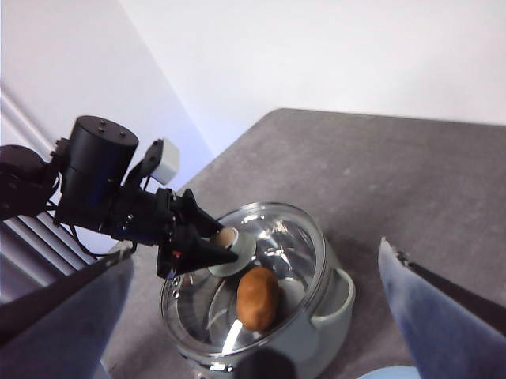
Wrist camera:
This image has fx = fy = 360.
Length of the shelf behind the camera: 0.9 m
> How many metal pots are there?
There is one metal pot.
> Distance the end effector must still advance to draw level with the smooth oval potato @ <258, 297>?
About 0.243 meters
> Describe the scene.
A black robot arm reaches into a shiny metal pot on a dark grey surface, its gripper at a small whitish object with a brown top. A brown, oval, potato-like item also sits in the pot. Pale walls are behind, and blurry dark gripper fingers show at the lower edges.
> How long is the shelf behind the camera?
0.9 m
